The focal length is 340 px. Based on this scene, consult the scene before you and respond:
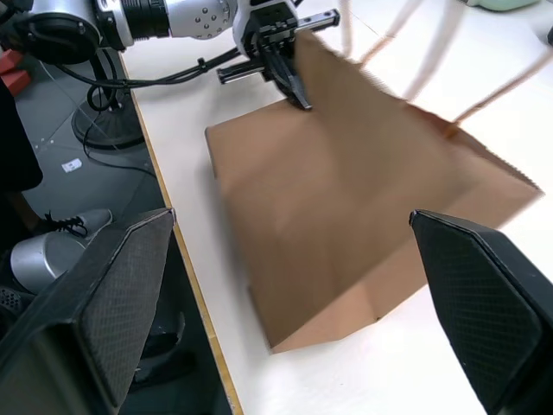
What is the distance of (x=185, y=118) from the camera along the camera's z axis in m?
0.39

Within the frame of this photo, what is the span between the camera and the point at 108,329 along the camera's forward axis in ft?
0.20

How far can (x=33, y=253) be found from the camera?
0.41 meters

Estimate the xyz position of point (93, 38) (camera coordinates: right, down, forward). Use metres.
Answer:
(-0.162, -0.153, 0.308)

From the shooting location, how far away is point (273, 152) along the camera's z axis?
0.829ft

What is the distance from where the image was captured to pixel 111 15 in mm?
316

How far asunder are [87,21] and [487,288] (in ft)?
1.18

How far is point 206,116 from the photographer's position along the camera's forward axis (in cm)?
38.9

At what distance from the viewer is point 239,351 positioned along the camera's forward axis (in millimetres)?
239

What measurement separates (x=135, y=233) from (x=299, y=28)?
27.5cm

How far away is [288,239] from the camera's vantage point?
0.676ft

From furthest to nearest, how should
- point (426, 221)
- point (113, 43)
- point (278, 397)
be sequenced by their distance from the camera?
point (113, 43), point (278, 397), point (426, 221)

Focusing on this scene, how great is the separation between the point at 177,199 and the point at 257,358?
0.519ft

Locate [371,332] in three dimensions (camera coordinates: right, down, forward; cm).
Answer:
(7.3, 9.2, 24.8)

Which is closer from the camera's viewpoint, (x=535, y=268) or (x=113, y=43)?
(x=535, y=268)

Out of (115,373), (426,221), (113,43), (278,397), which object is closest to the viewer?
(115,373)

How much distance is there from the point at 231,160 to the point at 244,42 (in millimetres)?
126

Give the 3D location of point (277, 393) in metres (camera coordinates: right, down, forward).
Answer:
(0.004, 0.125, 0.227)

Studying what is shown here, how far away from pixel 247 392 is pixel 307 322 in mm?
82

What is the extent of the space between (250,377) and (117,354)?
0.19 meters

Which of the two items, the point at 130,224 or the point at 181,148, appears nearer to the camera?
the point at 130,224

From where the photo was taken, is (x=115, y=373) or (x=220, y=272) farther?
(x=220, y=272)

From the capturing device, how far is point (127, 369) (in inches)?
2.66
